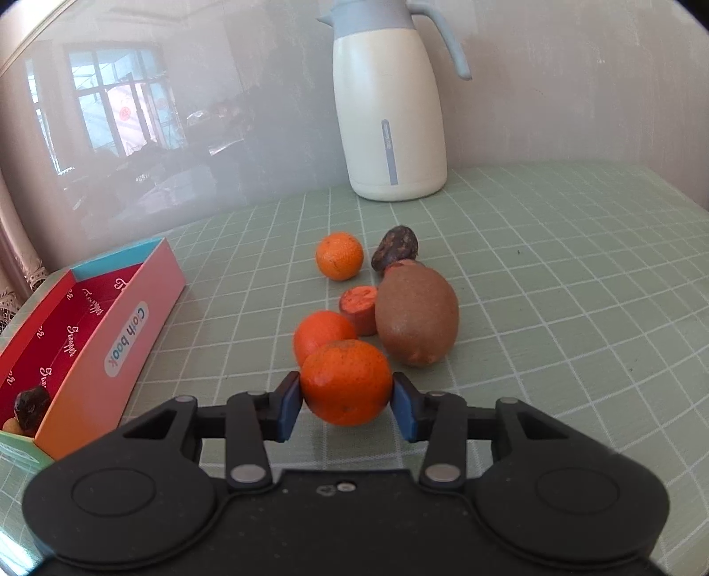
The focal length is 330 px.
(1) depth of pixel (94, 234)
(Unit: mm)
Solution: Roughly 526 millimeters.
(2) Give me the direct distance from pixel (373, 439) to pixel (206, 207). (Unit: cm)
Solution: The distance is about 50 centimeters.
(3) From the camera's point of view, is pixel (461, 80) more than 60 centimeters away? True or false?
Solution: False
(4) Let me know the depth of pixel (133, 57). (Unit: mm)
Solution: 341 millimeters or so.
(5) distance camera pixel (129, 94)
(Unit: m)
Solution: 0.38 meters.
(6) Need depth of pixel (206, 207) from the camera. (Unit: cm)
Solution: Roughly 52 centimeters.
